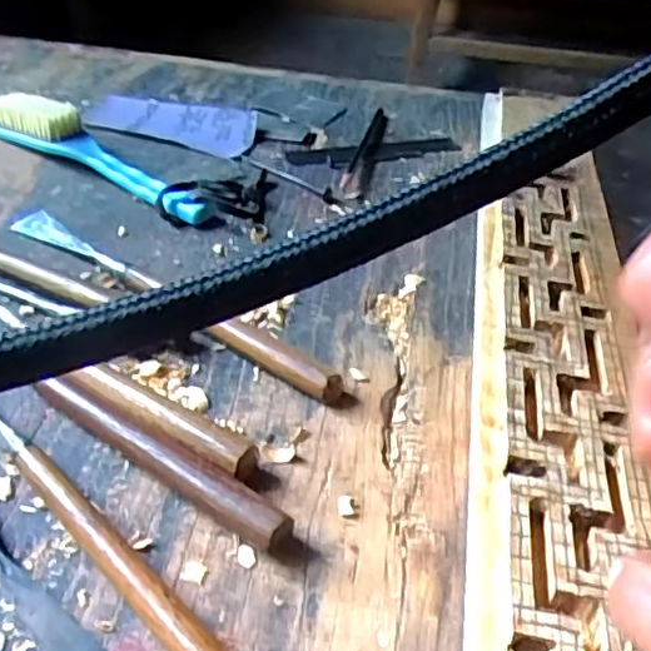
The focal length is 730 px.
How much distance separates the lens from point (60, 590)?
0.288 m

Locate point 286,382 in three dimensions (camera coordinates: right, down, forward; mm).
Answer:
(-21, 30, 382)

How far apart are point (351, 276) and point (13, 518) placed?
0.798 ft

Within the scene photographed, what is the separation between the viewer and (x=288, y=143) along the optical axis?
61.1cm

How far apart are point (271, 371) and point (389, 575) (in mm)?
128

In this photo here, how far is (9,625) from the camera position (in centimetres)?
27.5

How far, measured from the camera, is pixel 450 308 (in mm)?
448

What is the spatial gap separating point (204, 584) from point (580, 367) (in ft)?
0.679

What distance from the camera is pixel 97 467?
33.7 centimetres

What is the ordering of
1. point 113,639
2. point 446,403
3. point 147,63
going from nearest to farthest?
point 113,639, point 446,403, point 147,63

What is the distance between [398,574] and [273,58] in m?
2.316

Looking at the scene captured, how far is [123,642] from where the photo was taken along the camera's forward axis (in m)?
0.273

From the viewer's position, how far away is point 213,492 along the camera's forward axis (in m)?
0.308

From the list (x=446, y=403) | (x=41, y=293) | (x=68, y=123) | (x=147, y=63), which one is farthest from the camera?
(x=147, y=63)

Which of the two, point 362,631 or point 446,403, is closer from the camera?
point 362,631

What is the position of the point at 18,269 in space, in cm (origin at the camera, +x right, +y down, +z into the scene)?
(-18.4, -3.3, 43.5)

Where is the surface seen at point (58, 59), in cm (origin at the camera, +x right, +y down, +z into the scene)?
(-26.7, -26.5, 72.3)

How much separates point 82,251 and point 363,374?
0.659 ft

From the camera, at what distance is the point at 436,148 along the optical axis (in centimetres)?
62.0

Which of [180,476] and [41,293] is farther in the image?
[41,293]

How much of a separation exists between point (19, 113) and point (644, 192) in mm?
1648

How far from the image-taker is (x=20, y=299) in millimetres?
422

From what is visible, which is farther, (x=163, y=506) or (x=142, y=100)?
(x=142, y=100)
